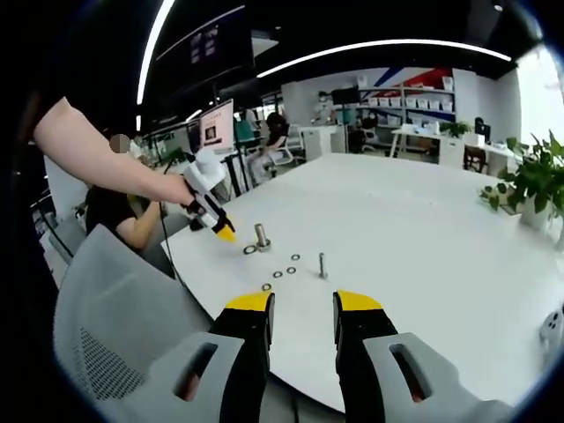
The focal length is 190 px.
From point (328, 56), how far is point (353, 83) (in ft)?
3.71

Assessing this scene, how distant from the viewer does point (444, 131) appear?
219.2cm

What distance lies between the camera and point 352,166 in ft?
3.15

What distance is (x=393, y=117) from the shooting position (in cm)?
412.2

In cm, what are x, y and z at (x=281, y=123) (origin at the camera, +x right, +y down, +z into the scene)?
(-20.6, -113.0, 225.0)

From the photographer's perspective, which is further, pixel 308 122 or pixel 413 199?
pixel 308 122

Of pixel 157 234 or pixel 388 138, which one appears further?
pixel 388 138

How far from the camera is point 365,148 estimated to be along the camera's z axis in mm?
4344

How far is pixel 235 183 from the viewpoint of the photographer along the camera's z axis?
101.4cm

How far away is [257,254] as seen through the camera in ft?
1.40

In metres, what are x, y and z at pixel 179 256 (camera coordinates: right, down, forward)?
(-0.338, 0.135, 0.444)

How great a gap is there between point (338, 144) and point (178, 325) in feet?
13.47

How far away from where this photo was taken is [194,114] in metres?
4.44

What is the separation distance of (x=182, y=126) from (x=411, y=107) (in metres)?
6.53

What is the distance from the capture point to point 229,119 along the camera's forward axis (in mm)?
713

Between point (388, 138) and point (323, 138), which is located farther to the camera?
point (388, 138)

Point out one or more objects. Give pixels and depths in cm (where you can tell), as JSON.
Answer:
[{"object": "grey mesh chair", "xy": [115, 335]}, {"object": "loose washer", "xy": [250, 250], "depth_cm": 44.2}, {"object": "seated person", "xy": [115, 207]}, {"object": "stud", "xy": [262, 236], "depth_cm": 42.1}]

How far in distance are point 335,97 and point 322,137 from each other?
44.54 inches
